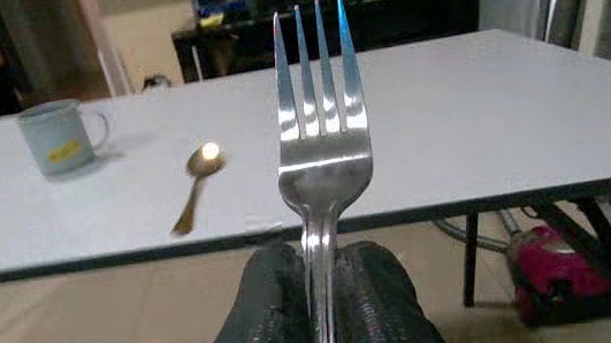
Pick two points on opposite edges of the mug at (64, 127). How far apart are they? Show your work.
Actual size ~ 9.6 cm
Opposite edges: (53, 101), (82, 165)
Size in the image = sqrt((82 - 53)**2 + (165 - 101)**2) = 70 px
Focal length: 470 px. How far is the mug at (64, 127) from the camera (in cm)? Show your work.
Distance from the camera = focal length * actual size / size in the image = 470 * 9.6 / 70 = 64.5 cm
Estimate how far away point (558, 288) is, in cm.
113.0
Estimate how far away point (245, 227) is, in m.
0.436
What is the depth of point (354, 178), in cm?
12.1
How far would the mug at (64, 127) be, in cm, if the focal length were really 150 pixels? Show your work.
Distance from the camera = focal length * actual size / size in the image = 150 * 9.6 / 70 = 20.6 cm
